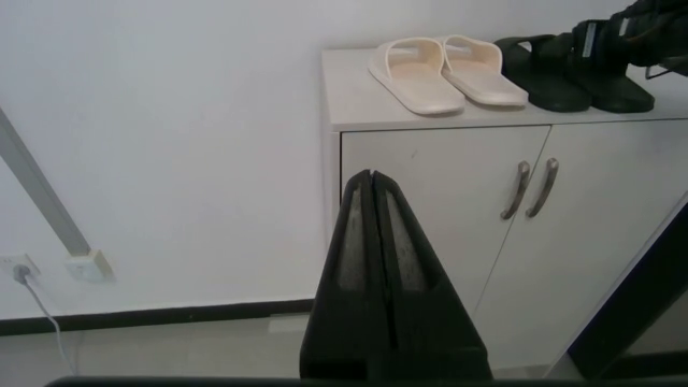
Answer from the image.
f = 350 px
Ranking the point at <262, 313> and the point at <51, 223> by depth, the farther comes out as the point at <262, 313>.
Ranking the point at <486, 81> and the point at <658, 363> by depth, the farther comes out as the point at <658, 363>.
In this image, the depth of the point at <135, 364> is roughly 0.815 meters.
The camera's distance to the point at <487, 96> comes out to 0.344 meters.
From where the picture was taken, the point at <244, 355> is about 0.839 meters away.
